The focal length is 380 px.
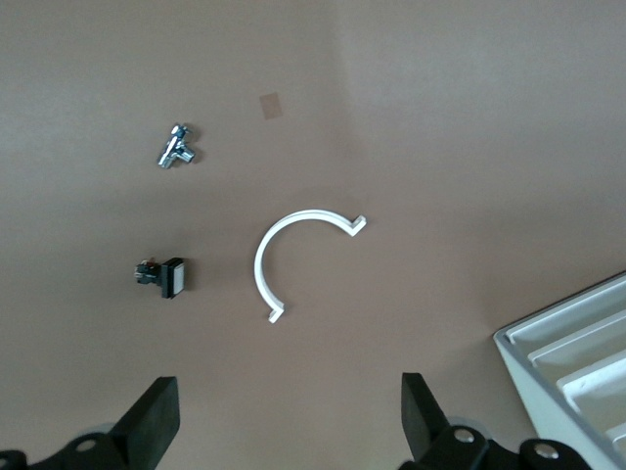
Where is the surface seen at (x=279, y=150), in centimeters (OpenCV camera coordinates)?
(-4.9, -11.7, 50.1)

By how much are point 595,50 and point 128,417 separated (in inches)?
24.80

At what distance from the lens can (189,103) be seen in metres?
0.479

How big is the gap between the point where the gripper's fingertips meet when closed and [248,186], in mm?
381

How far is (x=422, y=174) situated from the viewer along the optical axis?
1.699 feet

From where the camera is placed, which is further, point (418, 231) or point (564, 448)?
point (418, 231)

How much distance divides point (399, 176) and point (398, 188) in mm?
16

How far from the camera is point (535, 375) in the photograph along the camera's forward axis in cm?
48.7

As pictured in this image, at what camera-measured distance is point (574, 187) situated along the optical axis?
53.2cm

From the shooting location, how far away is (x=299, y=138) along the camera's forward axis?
0.498 meters

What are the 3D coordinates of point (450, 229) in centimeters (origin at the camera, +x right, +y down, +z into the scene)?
(19.2, -1.4, 54.1)

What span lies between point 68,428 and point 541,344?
74.6 cm

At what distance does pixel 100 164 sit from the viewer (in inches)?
19.51

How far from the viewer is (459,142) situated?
1.667ft

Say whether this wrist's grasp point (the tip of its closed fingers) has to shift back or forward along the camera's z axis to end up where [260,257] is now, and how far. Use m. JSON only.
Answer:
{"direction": "forward", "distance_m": 0.360}

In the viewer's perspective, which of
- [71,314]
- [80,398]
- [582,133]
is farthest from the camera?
[80,398]

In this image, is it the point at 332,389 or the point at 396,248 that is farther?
the point at 332,389

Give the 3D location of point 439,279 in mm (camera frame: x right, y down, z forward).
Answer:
(184, 60, 562)

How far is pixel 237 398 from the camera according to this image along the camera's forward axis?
1.981 feet

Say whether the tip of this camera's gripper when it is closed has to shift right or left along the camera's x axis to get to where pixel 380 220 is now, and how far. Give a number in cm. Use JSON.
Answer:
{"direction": "right", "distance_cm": 10.2}

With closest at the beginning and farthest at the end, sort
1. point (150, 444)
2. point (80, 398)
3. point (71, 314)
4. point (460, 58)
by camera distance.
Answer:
point (150, 444) < point (460, 58) < point (71, 314) < point (80, 398)

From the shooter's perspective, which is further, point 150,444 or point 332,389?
point 332,389

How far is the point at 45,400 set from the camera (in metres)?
0.588

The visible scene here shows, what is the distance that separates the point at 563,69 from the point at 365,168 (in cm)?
28.6

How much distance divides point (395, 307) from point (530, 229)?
0.742 ft

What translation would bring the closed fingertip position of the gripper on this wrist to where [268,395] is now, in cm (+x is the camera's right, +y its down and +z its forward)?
(-6.6, 18.7, 44.1)

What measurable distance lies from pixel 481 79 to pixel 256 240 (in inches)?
14.41
